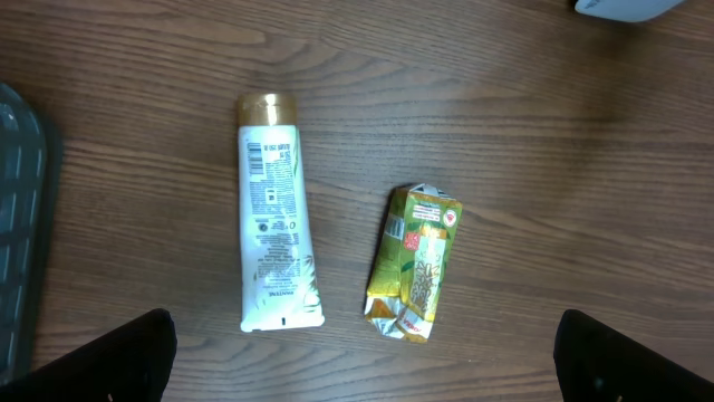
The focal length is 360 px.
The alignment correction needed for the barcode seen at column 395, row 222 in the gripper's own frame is 3.4 cm to the right and 8.8 cm down.
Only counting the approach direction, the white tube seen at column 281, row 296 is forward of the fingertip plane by 18.3 cm.
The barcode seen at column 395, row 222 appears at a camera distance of 32.6 cm.
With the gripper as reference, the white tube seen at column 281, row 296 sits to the left.
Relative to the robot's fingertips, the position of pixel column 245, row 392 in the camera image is lower.
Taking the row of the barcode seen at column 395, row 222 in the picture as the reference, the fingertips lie below it.
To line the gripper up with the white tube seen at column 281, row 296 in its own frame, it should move 6.8 cm to the left and 14.6 cm down.
